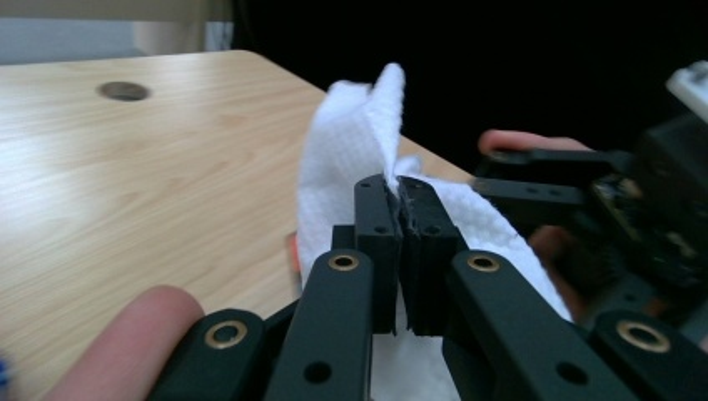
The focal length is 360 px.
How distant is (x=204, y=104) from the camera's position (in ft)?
1.373

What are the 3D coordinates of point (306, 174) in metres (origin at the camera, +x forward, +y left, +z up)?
(0.145, 0.019, 0.010)

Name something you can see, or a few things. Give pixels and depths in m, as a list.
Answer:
- white wipe (354,142): 0.131 m

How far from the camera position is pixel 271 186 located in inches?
13.17

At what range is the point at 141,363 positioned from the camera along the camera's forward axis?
53 mm

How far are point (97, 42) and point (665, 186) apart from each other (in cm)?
219.8

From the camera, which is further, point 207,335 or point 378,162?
point 378,162

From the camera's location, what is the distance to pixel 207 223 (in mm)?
277

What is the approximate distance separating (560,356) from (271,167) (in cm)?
33.0

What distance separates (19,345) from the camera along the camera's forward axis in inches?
7.03

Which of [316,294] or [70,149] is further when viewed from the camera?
[70,149]

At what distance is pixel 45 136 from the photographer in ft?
0.994

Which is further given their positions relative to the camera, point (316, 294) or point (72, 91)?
point (72, 91)

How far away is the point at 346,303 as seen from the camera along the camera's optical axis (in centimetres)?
6.2

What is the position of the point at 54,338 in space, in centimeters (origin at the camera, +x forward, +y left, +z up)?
(18.5, 15.4, -7.1)

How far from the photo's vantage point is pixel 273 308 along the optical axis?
235mm

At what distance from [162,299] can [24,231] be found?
24.3 cm

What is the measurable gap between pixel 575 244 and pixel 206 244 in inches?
9.08
